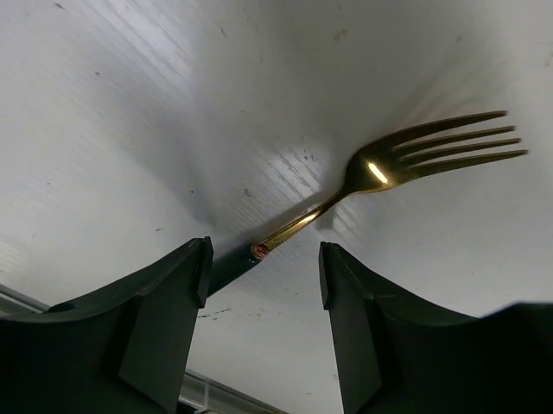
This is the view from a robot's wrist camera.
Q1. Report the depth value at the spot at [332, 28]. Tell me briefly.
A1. That's 0.102 m.

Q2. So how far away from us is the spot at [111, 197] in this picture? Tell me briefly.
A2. That's 0.152 m.

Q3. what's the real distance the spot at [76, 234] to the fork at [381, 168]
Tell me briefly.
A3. Estimated: 0.149 m.

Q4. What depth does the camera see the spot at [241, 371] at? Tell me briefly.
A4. About 0.264 m from the camera.

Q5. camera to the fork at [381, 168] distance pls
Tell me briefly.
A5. Approximately 0.129 m.

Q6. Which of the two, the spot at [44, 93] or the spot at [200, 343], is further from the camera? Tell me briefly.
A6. I think the spot at [200, 343].

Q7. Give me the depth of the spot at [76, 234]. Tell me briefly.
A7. I'd say 0.169 m.

